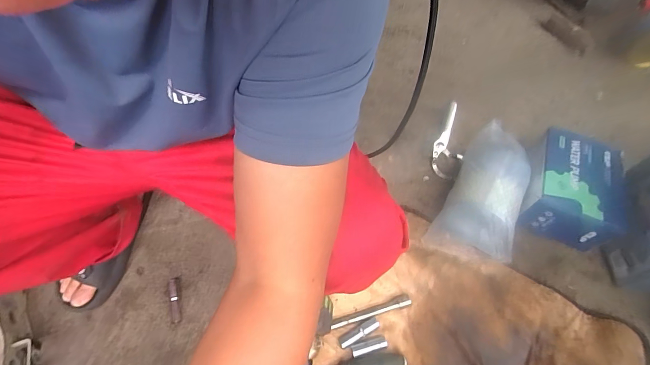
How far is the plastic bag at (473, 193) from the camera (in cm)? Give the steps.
Endpoints: (498, 121), (437, 248)
Actual size ≈ 29.4 cm
Size in pixels = √((498 − 437)² + (248 − 121)²) = 141 px
Focal length ≈ 340 px
Distance = focal length × actual size ÷ size in pixels = 340 × 29.4 ÷ 141 = 70.9 cm
